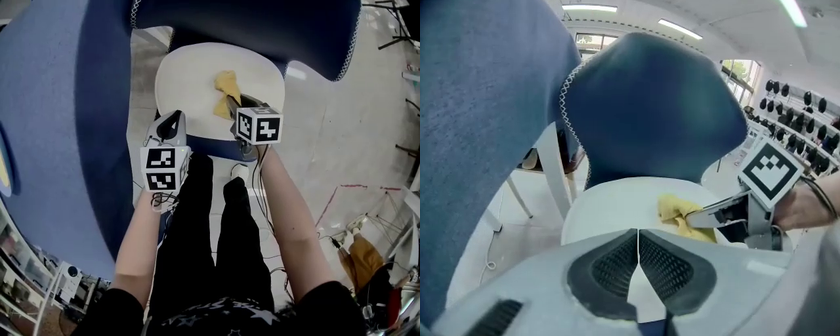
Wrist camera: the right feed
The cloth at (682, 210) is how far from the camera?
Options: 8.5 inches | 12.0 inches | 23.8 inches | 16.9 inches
8.5 inches
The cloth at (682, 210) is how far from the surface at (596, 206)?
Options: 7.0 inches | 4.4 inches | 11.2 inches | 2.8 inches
7.0 inches
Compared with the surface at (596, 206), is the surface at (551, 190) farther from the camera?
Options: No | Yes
Yes
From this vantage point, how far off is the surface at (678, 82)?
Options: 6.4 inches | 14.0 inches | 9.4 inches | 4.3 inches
9.4 inches
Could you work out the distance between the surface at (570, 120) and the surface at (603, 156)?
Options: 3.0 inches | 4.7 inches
4.7 inches
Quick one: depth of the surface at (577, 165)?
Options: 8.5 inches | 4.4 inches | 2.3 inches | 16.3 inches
16.3 inches
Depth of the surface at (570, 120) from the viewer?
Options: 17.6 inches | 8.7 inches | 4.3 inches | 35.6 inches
8.7 inches
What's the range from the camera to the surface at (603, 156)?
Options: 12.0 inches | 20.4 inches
12.0 inches
